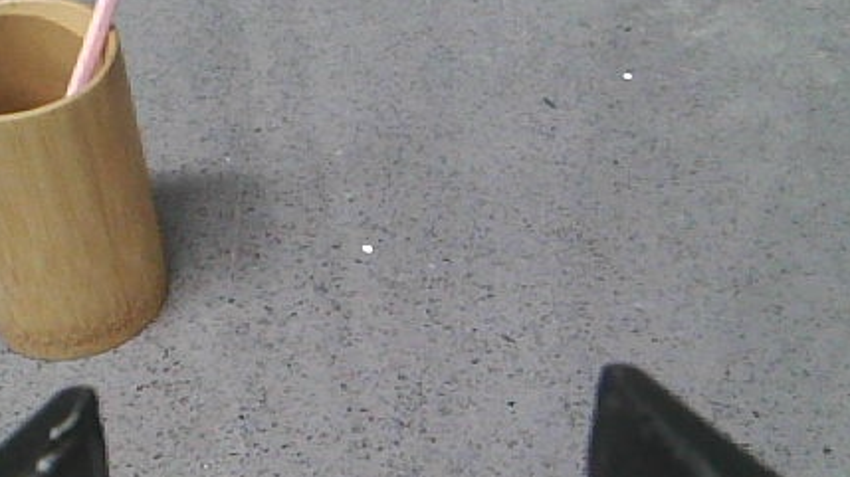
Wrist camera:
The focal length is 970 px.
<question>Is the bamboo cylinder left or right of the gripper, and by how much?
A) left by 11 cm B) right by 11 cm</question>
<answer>A</answer>
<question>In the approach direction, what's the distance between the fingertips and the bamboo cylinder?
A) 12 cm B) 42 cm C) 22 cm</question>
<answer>C</answer>
